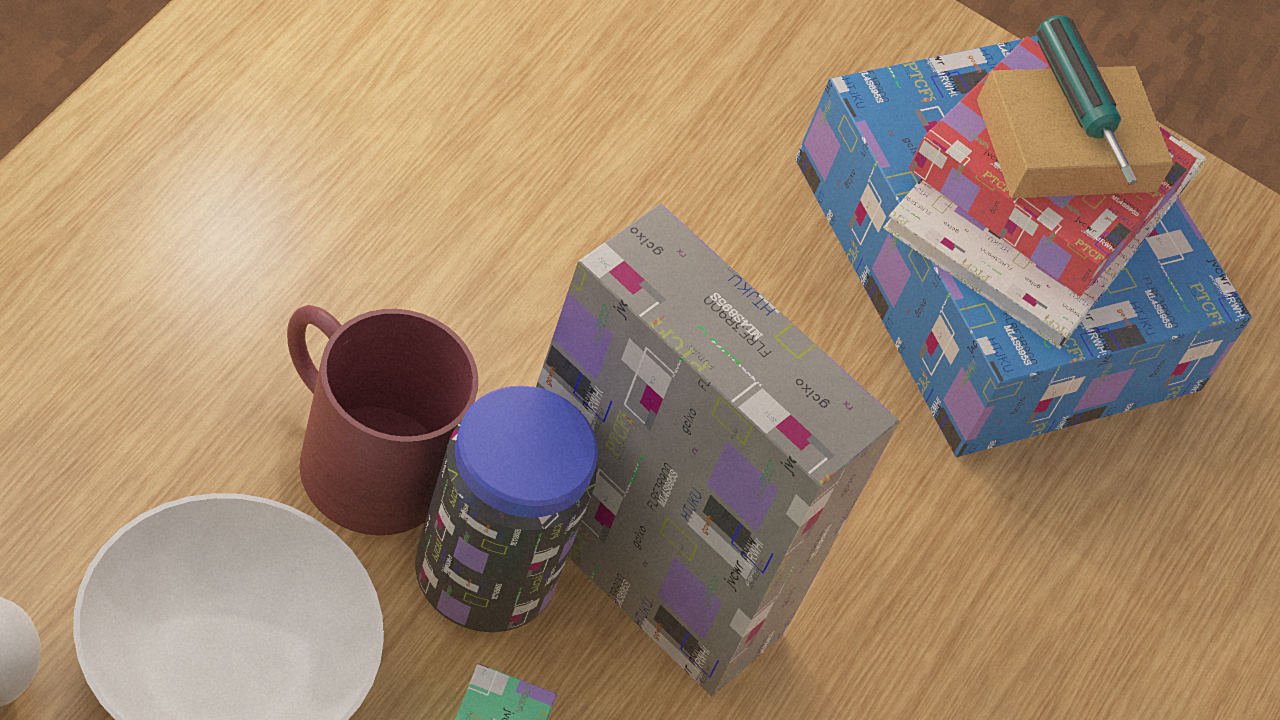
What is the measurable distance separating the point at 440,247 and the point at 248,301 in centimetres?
11.9

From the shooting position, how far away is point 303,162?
62.29 inches

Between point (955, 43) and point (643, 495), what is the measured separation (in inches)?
19.58

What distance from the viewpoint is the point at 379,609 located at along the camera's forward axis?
4.546 ft

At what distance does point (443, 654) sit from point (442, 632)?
0.013m

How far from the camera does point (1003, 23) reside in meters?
2.865

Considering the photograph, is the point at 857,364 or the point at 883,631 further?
the point at 857,364

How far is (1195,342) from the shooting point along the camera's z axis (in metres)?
1.565

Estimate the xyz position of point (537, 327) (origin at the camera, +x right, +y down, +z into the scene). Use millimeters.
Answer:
(-58, -19, 1552)

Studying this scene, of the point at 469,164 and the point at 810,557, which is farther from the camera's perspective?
the point at 469,164

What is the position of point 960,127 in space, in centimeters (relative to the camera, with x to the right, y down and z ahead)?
(18.1, -13.1, 154.0)

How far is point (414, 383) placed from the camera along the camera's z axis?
1.469m

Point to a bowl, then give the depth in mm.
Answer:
[227,615], 1404 mm

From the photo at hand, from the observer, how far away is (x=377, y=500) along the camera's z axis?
142.4cm

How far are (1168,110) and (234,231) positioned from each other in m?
1.530

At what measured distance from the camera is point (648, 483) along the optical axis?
1373 millimetres

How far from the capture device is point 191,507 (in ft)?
4.592

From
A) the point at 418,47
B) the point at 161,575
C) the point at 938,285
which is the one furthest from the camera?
the point at 418,47

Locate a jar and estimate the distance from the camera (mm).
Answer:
(506, 508), 1334 mm
